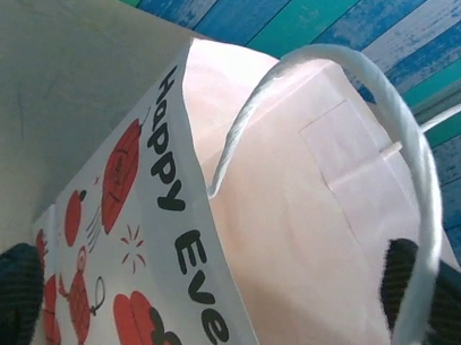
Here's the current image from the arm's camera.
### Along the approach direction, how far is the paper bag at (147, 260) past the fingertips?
about 66 mm

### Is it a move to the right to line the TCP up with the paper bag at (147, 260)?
nope

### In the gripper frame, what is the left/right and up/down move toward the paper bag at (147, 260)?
27 mm left; 67 mm down

